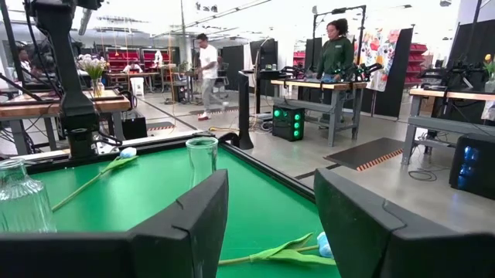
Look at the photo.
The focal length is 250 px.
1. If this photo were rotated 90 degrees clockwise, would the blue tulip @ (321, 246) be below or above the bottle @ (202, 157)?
Below.
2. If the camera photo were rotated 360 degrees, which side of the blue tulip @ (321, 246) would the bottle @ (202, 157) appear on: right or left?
Left.
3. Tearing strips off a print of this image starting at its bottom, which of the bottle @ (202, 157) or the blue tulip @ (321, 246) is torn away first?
The blue tulip.
